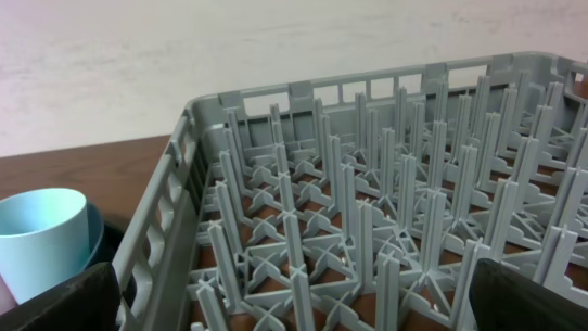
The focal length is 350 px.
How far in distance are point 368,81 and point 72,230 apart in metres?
0.37

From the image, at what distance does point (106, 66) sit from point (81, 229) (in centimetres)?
35.6

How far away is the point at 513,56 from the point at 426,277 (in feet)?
1.18

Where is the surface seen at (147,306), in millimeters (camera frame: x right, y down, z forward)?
(-97, 93, 230)

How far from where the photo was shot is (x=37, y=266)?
0.876 ft

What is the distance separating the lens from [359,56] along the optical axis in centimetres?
57.4

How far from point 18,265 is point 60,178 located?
0.31 m

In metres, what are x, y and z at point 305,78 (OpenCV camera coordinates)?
(0.019, -0.144, 0.585)

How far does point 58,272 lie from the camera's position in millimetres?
277

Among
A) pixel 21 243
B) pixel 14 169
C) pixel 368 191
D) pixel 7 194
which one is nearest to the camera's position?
pixel 21 243

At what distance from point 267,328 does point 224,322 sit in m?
0.06

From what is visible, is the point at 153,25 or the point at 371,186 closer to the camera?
the point at 371,186

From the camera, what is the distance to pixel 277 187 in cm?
42.3

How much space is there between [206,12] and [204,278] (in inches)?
15.63

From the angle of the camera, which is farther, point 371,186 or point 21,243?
point 371,186

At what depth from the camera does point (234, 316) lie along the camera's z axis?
282 mm

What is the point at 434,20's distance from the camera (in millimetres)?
554

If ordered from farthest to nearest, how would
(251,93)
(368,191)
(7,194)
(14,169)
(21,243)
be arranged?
1. (14,169)
2. (7,194)
3. (251,93)
4. (368,191)
5. (21,243)

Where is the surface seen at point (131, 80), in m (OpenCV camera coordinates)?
(-0.263, -0.137, 0.567)

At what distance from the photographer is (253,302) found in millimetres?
280

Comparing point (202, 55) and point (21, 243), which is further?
point (202, 55)

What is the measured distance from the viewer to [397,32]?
0.56 meters

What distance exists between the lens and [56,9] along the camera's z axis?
1.664 ft
